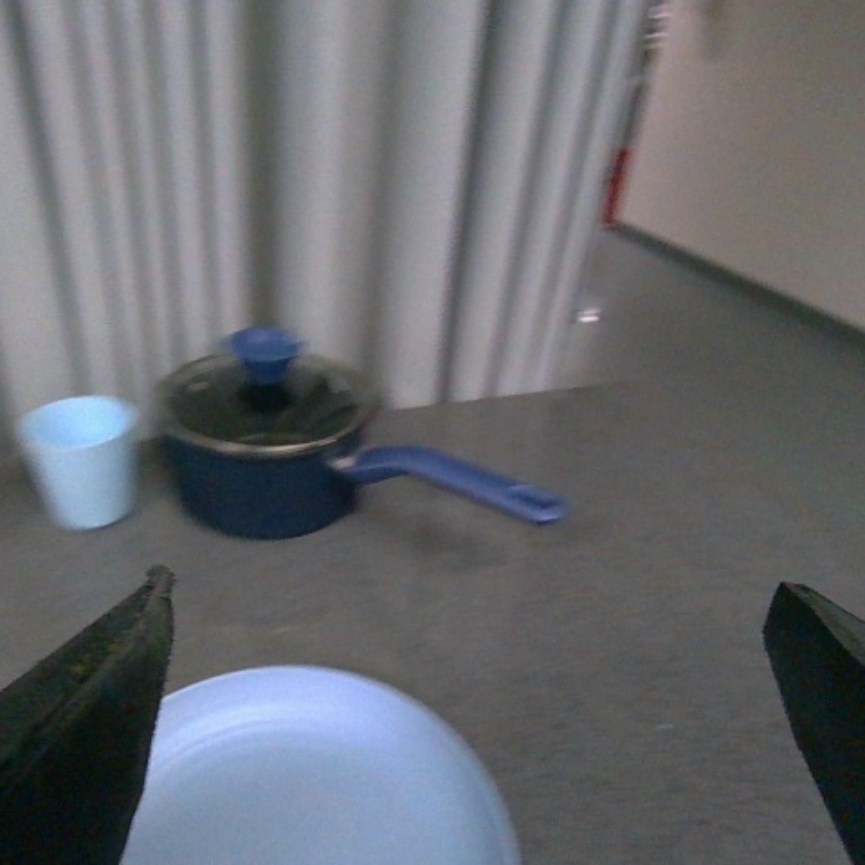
(1) fingertips to the light blue plate at (316, 766), forward component along the tool axis only? [millimeters] Roughly is fine.
Solution: 175 millimetres
(2) In the eye-in-hand camera, how far vertically is the light blue plate at (316, 766) from the gripper's approach line? [millimeters] Roughly is fine.
Solution: down: 283 millimetres
(3) left/right distance from the fingertips to the light blue plate at (316, 766)
[millimeters] Roughly is fine.
Solution: left: 57 millimetres
